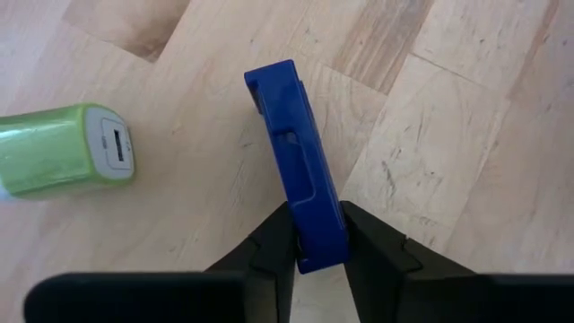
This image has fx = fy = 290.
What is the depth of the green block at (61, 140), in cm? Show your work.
True size: about 2.7 cm
Opposite edges: (56, 108), (69, 188)
Size in the image = sqrt((69 - 56)^2 + (188 - 108)^2) = 81 px
Distance from the camera = focal length * true size / size in the image = 290 * 2.7 / 81 = 9.7 cm
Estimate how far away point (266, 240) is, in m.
0.072
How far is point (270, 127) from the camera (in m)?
0.085
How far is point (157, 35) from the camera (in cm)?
12.2
